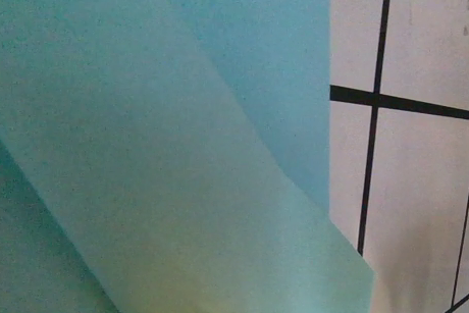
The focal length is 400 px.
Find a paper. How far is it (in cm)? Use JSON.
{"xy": [107, 101], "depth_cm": 6.3}
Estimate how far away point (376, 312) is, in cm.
14.9
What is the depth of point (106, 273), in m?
0.068
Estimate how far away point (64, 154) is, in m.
0.060
